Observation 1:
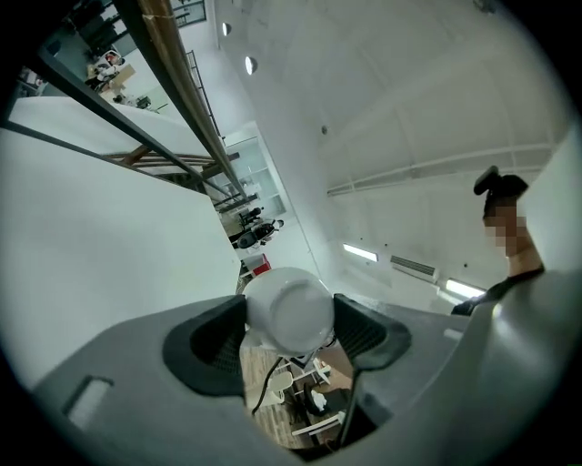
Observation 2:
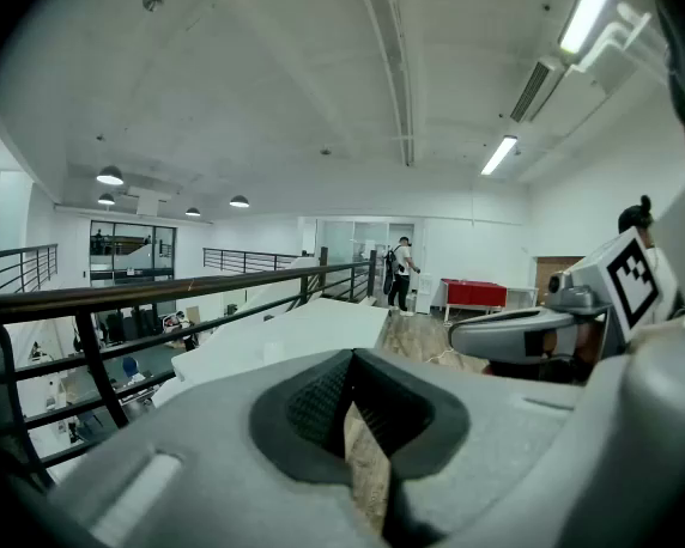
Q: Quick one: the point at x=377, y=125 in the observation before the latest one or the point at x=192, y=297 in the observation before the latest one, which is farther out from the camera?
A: The point at x=377, y=125 in the observation before the latest one.
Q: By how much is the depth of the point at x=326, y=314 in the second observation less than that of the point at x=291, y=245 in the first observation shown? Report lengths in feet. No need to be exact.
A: 11 ft.
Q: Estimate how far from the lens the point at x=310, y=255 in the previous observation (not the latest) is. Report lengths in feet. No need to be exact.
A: 16 ft.
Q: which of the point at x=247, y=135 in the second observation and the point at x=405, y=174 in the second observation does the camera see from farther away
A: The point at x=405, y=174 in the second observation.
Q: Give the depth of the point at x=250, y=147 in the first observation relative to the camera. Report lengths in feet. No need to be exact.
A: 17 ft.
